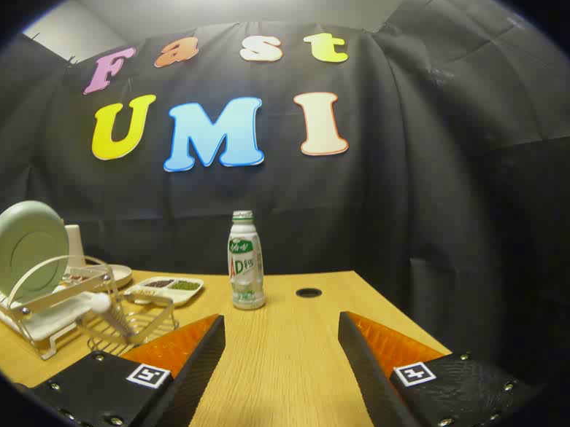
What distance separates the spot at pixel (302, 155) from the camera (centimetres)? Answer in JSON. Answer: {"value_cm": 76.4}
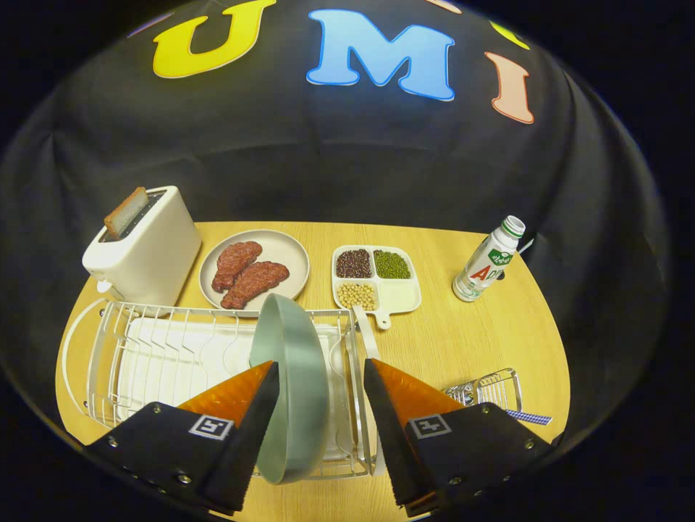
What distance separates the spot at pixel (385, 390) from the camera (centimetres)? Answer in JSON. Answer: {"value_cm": 10.1}
